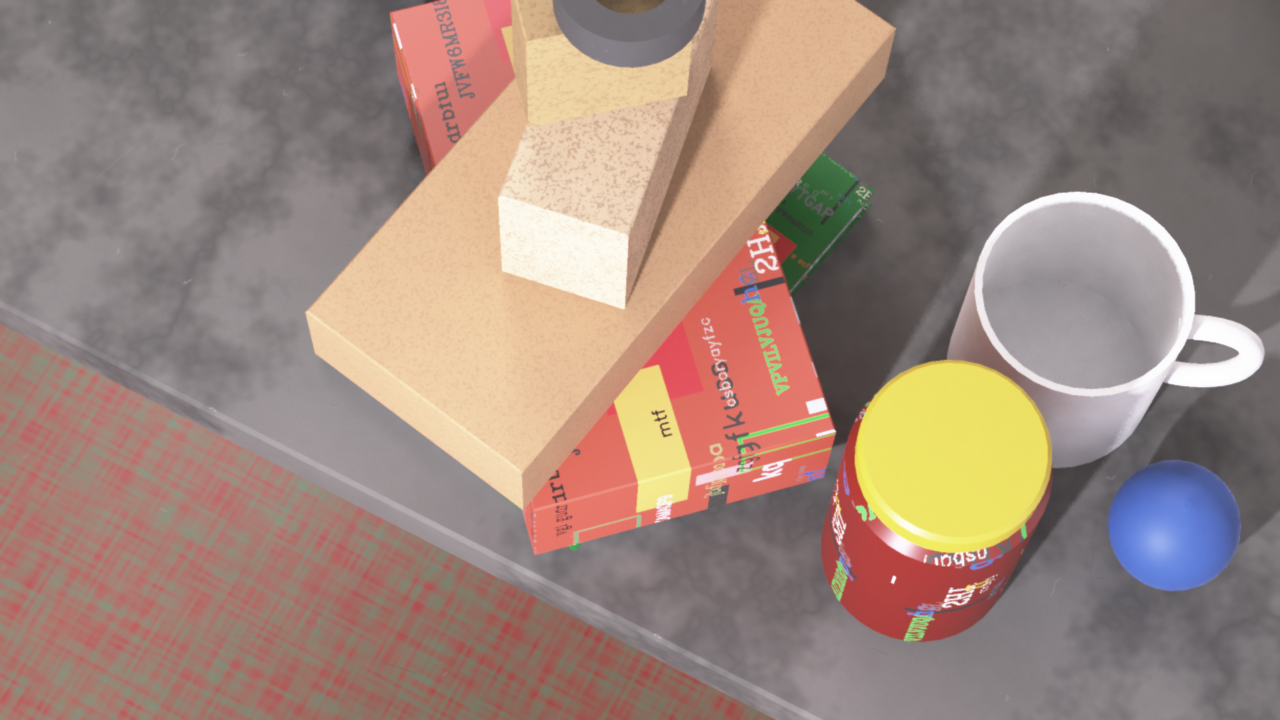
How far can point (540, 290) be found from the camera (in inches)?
42.39

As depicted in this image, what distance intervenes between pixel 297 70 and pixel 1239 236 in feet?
1.39

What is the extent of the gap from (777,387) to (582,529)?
0.327 feet

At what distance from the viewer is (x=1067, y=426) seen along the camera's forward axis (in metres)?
1.13

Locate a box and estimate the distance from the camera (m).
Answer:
(597, 188), 1.016 m

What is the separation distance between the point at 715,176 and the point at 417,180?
0.18 m

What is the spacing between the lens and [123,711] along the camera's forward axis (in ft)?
6.63

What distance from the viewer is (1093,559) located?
116.8 centimetres

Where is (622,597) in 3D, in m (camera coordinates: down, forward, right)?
(0.099, 1.157, -0.007)

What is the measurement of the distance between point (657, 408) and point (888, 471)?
0.372 feet

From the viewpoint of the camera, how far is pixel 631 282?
1068 mm

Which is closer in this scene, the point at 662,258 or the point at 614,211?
the point at 614,211

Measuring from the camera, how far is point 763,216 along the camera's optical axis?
1.13m

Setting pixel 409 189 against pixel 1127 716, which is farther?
pixel 409 189

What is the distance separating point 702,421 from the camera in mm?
1108

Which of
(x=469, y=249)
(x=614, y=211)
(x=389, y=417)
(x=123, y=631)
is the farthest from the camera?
(x=123, y=631)

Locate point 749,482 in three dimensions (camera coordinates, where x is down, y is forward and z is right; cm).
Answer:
(5.0, 113.9, 4.5)

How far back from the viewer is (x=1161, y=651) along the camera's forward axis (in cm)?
115.5
